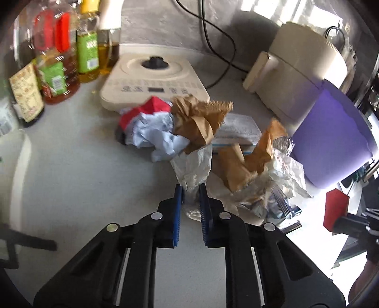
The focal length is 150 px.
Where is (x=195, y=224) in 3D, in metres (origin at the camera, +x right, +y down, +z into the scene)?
(0.006, 0.070, 0.130)

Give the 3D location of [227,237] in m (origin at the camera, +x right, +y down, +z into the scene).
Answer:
(0.019, 0.043, 0.063)

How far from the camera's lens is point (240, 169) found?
0.130 m

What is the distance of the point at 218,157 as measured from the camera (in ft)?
0.531

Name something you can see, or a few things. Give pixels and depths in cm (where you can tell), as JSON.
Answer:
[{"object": "clear crumpled plastic bag", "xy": [194, 166]}, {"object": "cream induction cooker", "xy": [154, 80], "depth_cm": 21.6}, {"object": "cream appliance", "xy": [298, 73], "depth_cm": 21.4}]

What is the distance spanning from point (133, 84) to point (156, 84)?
3.7 cm

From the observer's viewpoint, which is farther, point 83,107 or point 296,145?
point 296,145

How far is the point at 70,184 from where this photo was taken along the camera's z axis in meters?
0.115

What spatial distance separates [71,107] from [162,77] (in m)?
0.167

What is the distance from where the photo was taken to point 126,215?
11.8 cm

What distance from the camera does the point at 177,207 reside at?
88 mm

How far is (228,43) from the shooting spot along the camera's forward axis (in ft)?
1.041

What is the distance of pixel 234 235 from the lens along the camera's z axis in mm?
60

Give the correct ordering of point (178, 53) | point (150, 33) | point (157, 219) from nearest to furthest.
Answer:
point (157, 219) < point (150, 33) < point (178, 53)

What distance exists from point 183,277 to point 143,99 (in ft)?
0.686

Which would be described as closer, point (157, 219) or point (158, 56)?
point (157, 219)

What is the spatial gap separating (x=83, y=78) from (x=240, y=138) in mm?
313

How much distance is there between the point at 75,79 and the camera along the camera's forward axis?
0.595 feet
